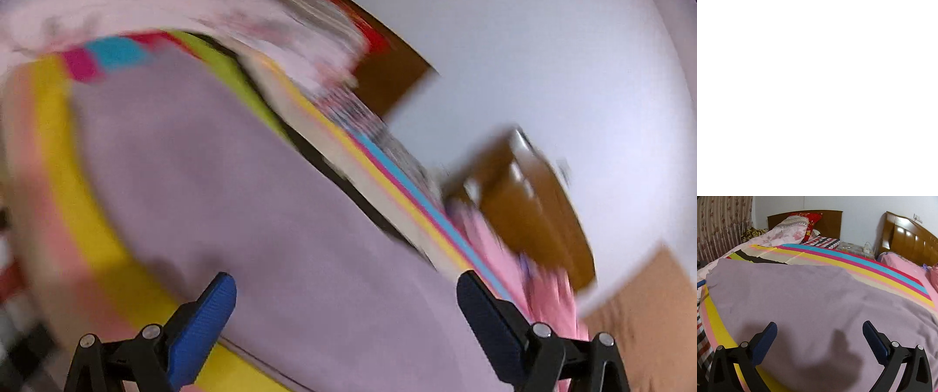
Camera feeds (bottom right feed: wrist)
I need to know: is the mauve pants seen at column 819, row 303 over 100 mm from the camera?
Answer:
Yes
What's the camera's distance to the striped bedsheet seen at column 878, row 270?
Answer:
Looks like 346 mm.
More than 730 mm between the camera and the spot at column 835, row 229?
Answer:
Yes
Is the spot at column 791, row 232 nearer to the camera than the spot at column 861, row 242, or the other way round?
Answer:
The spot at column 791, row 232 is nearer.
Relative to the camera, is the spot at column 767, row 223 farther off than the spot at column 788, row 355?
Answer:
Yes
